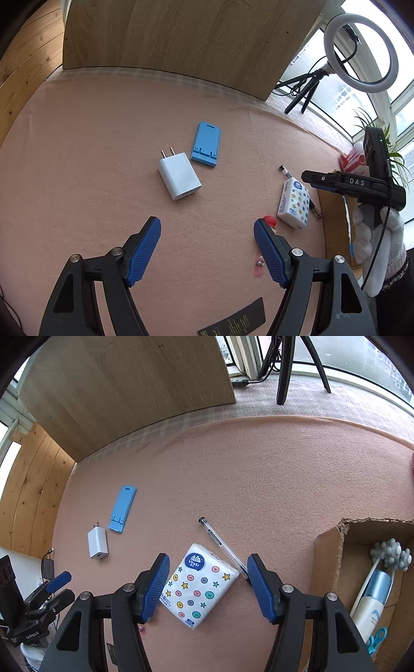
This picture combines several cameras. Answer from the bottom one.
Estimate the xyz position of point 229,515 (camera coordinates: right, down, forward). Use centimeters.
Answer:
(2.4, 0.1, 17.8)

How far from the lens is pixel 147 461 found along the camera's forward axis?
0.252m

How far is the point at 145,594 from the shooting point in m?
0.070

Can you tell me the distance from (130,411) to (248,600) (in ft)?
1.268

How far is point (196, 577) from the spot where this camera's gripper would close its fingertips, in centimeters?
2.7

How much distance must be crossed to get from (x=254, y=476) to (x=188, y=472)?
0.090m

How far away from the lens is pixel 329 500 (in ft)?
0.466

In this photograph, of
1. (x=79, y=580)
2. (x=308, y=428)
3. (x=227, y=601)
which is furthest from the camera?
(x=79, y=580)

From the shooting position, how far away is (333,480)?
0.476ft

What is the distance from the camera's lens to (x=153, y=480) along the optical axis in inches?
9.19

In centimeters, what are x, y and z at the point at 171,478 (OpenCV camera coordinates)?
(-5.1, -5.2, 22.1)

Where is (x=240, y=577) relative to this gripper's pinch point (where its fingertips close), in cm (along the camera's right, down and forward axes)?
(3.3, 2.8, 2.5)

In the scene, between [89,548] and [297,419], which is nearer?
[297,419]

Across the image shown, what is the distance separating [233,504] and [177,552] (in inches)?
3.40

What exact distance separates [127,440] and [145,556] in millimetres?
274

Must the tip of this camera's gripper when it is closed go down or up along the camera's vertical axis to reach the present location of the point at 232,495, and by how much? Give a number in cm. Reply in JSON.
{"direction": "up", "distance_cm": 6.0}

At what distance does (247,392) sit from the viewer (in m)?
0.234

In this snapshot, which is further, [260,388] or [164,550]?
[260,388]

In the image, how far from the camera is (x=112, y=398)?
0.715ft

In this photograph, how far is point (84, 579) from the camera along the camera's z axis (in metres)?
0.237

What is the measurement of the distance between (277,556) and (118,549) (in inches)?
8.86

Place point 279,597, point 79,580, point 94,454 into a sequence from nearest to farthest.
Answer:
1. point 279,597
2. point 79,580
3. point 94,454

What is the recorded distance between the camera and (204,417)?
24.4cm

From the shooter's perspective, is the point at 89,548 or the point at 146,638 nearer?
the point at 146,638

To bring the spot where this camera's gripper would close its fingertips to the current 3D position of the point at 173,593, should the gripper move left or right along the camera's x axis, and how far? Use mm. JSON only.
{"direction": "left", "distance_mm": 35}

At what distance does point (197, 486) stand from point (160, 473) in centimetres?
7.2

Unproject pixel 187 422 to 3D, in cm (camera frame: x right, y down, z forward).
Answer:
(-3.8, -17.1, 25.5)
